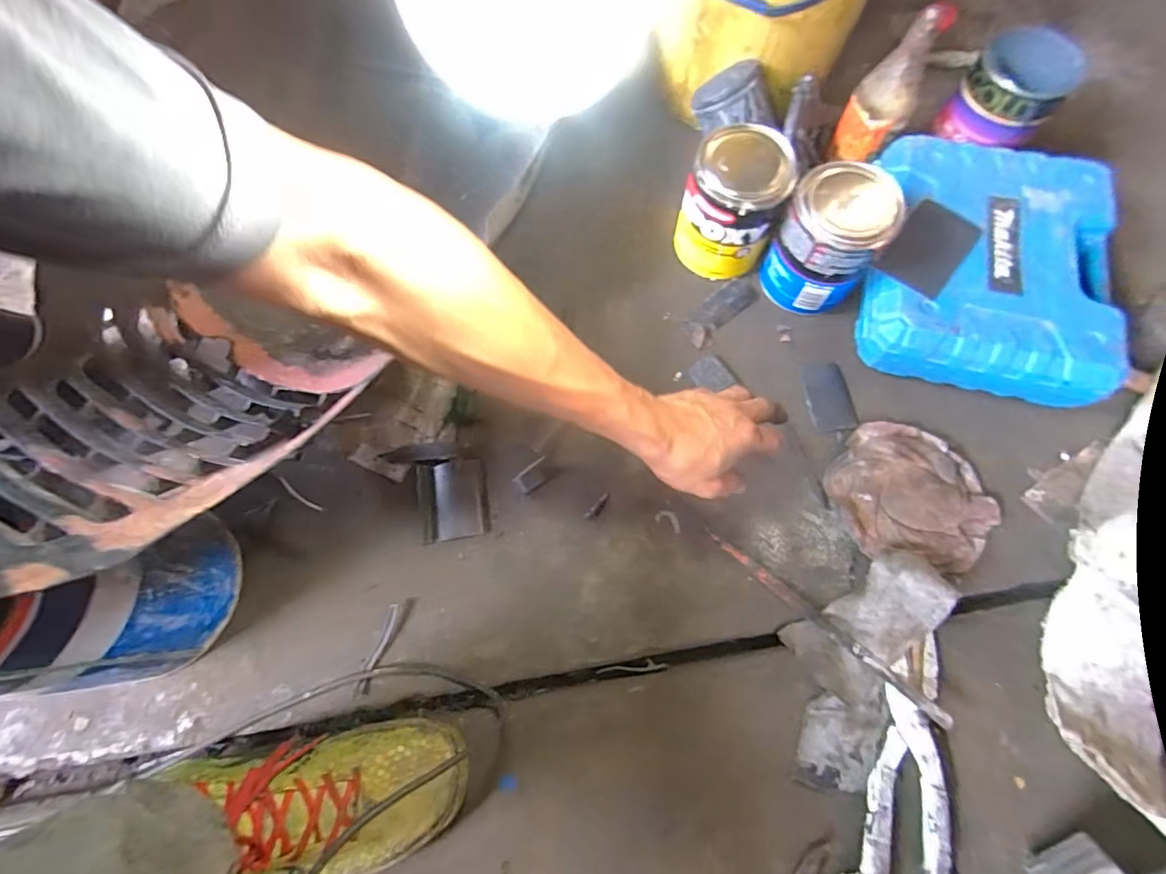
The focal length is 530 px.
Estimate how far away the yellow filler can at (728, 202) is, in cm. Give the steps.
Endpoints: (769, 127), (695, 275)
True size ≈ 18.3 cm
Size in pixels = √((769 - 695)² + (275 - 127)²) = 165 px
Distance = focal length · true size / size in pixels = 530 · 18.3 / 165 = 58.8 cm
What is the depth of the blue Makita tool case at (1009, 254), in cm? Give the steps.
Endpoints: (853, 328), (1128, 328)
True size ≈ 30.3 cm
Size in pixels = 1128 - 853 = 275 px
Distance = focal length · true size / size in pixels = 530 · 30.3 / 275 = 58.4 cm
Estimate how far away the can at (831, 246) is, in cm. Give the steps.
Endpoints: (870, 164), (795, 313)
True size ≈ 18.0 cm
Size in pixels = √((870 - 795)² + (313 - 164)²) = 167 px
Distance = focal length · true size / size in pixels = 530 · 18.0 / 167 = 57.1 cm
